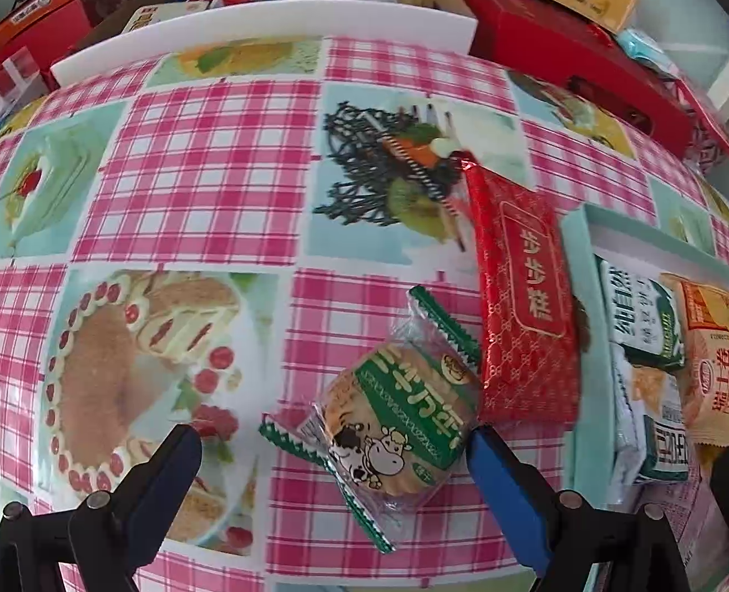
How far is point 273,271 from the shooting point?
0.14m

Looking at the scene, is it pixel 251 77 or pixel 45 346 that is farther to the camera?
pixel 251 77

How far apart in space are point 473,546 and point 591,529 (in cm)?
6.8

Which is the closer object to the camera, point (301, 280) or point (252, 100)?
point (301, 280)

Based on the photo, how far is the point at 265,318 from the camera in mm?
129

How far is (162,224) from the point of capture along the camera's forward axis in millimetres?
140

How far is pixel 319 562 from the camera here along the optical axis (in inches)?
3.77

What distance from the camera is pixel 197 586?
0.08m

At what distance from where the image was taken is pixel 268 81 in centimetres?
17.1

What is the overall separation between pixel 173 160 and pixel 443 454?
0.18m

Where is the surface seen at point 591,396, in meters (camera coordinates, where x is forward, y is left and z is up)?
(0.115, -0.096, -0.038)

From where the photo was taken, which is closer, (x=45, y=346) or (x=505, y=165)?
(x=45, y=346)

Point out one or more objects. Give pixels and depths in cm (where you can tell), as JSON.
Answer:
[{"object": "white board", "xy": [264, 21]}, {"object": "green cookie packet", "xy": [391, 419], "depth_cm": 10.4}, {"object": "pink gingham tablecloth", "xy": [198, 174], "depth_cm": 15.0}]

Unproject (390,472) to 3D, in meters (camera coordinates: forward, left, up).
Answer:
(0.098, -0.009, -0.055)

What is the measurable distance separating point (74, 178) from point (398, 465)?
232 millimetres

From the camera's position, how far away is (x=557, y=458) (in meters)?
0.12

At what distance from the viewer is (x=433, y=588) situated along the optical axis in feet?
0.31

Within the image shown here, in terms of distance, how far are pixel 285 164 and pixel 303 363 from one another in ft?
0.32
